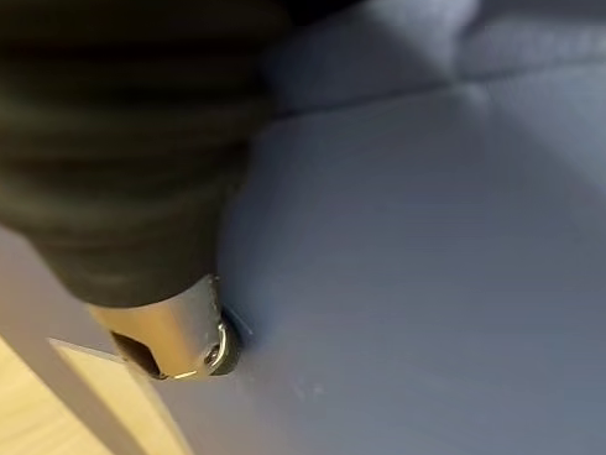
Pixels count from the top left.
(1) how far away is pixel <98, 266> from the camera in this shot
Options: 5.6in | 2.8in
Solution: 2.8in
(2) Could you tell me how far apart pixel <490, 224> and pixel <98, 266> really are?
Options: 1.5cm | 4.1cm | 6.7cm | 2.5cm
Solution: 6.7cm
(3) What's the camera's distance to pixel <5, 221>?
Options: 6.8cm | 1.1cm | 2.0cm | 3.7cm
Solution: 6.8cm
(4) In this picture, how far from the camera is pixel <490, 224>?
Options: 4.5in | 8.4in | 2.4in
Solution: 2.4in
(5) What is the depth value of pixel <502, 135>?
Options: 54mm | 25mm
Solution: 54mm
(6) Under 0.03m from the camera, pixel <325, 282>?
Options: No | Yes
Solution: No
